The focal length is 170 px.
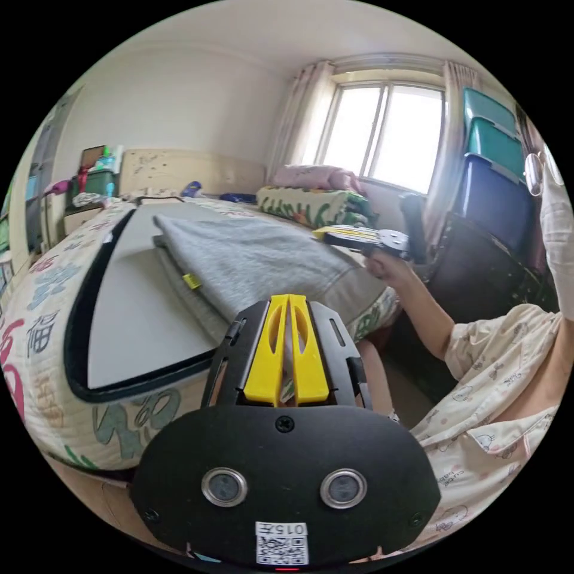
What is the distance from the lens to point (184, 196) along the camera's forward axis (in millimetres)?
2039

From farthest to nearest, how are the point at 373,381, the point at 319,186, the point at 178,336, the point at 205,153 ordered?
1. the point at 205,153
2. the point at 319,186
3. the point at 373,381
4. the point at 178,336

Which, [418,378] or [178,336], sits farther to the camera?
[418,378]

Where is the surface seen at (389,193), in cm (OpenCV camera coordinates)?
(109.5, -110.2, 147.7)

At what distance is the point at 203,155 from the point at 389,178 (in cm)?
284.8

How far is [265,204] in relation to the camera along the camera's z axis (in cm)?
178.4

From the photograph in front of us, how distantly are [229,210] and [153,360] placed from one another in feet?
5.032

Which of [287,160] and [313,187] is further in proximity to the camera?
[287,160]

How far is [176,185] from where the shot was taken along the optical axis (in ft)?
6.373

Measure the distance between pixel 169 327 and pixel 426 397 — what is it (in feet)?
5.687

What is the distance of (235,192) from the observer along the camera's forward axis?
8.815 feet

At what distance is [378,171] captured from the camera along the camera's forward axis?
1706 mm

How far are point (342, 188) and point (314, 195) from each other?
0.922ft

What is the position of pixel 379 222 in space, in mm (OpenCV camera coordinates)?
(1005, -791, 1642)

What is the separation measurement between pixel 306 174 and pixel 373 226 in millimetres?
931

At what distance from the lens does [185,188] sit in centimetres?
205.8

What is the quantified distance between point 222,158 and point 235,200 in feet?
3.216

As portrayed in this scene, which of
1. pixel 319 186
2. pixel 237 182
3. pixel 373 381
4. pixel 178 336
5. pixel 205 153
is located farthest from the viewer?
pixel 237 182

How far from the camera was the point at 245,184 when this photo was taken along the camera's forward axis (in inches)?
107.52

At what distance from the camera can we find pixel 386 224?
5.220 feet

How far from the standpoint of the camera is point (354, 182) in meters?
1.398

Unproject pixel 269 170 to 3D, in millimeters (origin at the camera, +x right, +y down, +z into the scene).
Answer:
(-384, -2191, 2518)
